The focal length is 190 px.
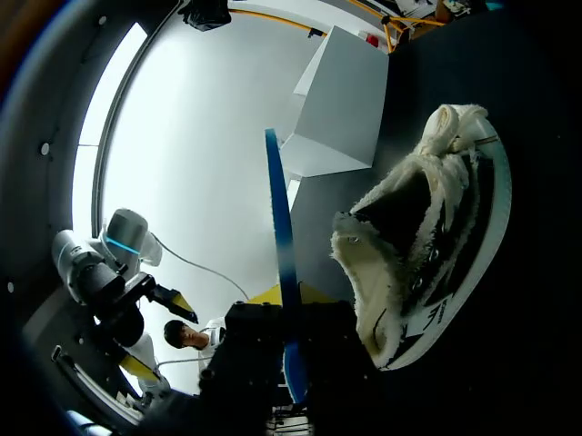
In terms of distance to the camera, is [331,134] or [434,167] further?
[331,134]

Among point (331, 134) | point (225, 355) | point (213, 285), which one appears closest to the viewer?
point (225, 355)

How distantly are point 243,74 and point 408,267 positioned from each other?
1.710m

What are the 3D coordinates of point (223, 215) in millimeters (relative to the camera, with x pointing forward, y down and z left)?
(1469, -7, 559)

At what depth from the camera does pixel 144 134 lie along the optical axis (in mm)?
1158

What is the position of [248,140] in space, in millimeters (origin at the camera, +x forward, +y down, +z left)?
(1373, -590, 341)

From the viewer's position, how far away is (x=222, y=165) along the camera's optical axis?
137.8 cm

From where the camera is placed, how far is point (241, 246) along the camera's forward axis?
156.0 centimetres

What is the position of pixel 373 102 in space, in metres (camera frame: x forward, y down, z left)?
(0.275, -0.204, -0.143)

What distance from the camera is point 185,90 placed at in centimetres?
114.8

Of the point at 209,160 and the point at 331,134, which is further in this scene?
the point at 209,160

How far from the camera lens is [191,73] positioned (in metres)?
1.111

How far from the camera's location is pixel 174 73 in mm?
1068

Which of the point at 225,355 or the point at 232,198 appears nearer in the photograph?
the point at 225,355

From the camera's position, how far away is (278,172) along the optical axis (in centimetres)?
10.9

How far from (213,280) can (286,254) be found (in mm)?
1738

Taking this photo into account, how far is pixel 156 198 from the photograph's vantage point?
51.86 inches

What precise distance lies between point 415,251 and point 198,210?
1.571 meters

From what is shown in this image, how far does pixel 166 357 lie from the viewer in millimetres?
1549

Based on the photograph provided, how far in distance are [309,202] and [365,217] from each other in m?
0.450

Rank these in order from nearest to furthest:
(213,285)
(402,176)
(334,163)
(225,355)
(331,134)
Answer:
1. (225,355)
2. (402,176)
3. (331,134)
4. (334,163)
5. (213,285)

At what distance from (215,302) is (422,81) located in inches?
79.23

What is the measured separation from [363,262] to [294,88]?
1.592 meters
